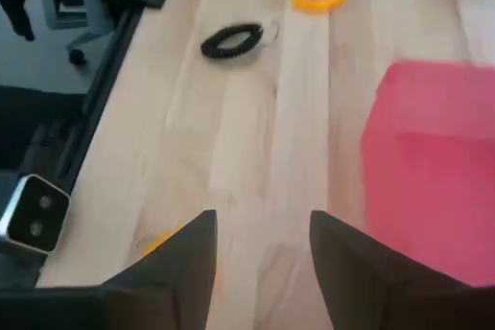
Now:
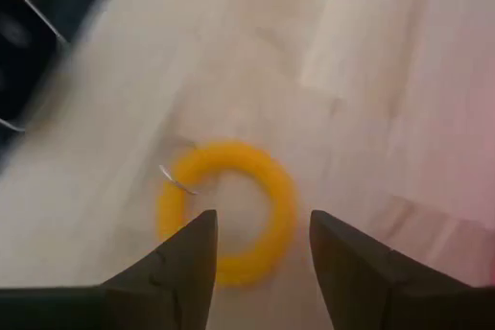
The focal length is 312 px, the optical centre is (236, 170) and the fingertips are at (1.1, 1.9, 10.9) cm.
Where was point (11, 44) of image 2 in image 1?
[43, 209]
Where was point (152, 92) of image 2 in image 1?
[126, 210]
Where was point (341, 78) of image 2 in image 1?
[232, 181]
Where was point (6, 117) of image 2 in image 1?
[48, 249]
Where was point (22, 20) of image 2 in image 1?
[48, 194]
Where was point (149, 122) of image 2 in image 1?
[127, 229]
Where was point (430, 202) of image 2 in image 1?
[289, 243]
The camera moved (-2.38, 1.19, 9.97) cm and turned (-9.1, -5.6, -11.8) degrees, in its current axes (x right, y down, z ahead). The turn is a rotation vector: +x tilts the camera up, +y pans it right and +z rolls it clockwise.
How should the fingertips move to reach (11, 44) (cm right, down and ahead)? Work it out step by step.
Match in image 1: (43, 209)
Lens distortion: small
With the camera's turn undone = (43, 209) rotated by (9.1, 5.6, 11.8) degrees = (84, 124)
Parallax in y = 124 - 44 = 80 px
Pixels from centre = 124 - 170 = -46 px
Depth = (focal length · move down - pixels from centre · move ahead) / parallax = (312 · 1.19 - (-46) · 9.97) / 80 = (371.28 - (-458.62)) / 80 = 829.9 / 80 = 10.4 cm
Right of the camera = (x - centre x) · depth / focal length = (11 - 236) · 10.4 / 312 = -7.5 cm
Down from the camera = (y - centre y) · depth / focal length = (44 - 170) · 10.4 / 312 = -4.2 cm
From the fingertips = (right, down, depth) - fingertips = (-7.5, -4.2, 10.4) - (1.1, 1.9, 10.9) = (-8.6, -6.1, -0.5) cm
Is that point where the fingertips would close? no
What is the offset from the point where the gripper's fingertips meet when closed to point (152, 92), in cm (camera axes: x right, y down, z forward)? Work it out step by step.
Match in image 1: (126, 210)
Lens distortion: small
With the camera's turn undone = (126, 210) rotated by (9.1, 5.6, 11.8) degrees = (159, 141)
Parallax in y = 141 - 92 = 49 px
Pixels from centre = 141 - 170 = -29 px
Depth = (focal length · move down - pixels from centre · move ahead) / parallax = (312 · 1.19 - (-29) · 9.97) / 49 = (371.28 - (-289.13)) / 49 = 660.41 / 49 = 13.5 cm
Right of the camera = (x - centre x) · depth / focal length = (152 - 236) · 13.5 / 312 = -3.6 cm
Down from the camera = (y - centre y) · depth / focal length = (92 - 170) · 13.5 / 312 = -3.4 cm
From the fingertips = (right, down, depth) - fingertips = (-3.6, -3.4, 13.5) - (1.1, 1.9, 10.9) = (-4.7, -5.3, 2.6) cm
Is that point where the fingertips would close? no
